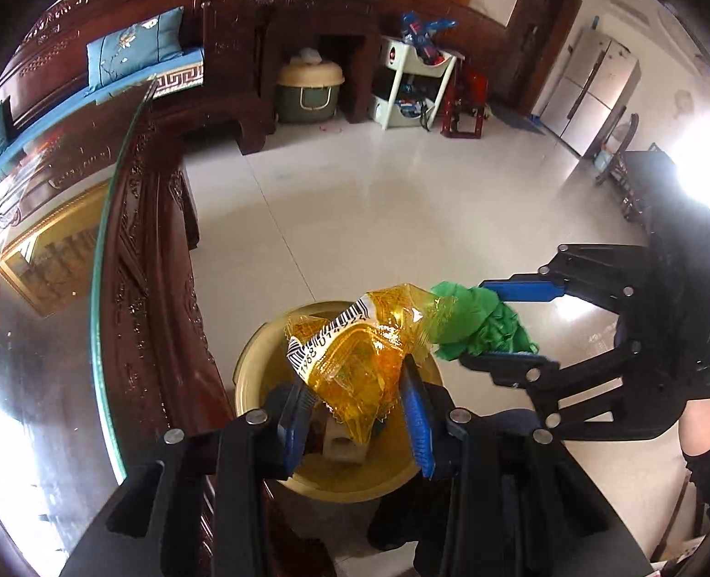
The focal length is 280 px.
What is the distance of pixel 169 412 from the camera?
19.2cm

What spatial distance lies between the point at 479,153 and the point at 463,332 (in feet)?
5.47

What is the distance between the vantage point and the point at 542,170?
1615 millimetres

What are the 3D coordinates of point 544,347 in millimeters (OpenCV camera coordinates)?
(613, 187, 746)

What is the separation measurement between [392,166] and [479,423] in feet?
3.96

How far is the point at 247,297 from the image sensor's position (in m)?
0.68

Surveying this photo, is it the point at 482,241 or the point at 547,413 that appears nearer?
the point at 547,413

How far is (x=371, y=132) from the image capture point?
1283 mm

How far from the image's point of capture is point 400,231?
0.91 meters

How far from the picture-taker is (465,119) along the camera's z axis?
161.4cm

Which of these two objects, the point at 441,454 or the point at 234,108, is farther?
the point at 234,108

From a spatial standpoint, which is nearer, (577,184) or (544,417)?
(544,417)

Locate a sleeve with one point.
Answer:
[705,464]

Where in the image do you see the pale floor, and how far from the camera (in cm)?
[356, 226], 88.5 cm

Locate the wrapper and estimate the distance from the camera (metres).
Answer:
[356,359], 0.109 metres

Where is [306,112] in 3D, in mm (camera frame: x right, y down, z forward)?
(-233, -832, 1131)

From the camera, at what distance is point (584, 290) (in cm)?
13.4

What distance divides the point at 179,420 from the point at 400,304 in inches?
8.71

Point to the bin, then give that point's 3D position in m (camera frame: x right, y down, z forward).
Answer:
[260, 354], at (-0.129, 0.090, 0.362)

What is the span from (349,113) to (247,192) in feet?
2.53

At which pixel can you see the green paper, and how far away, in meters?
(479, 324), 0.151 meters

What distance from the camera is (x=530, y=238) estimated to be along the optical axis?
106.2 cm
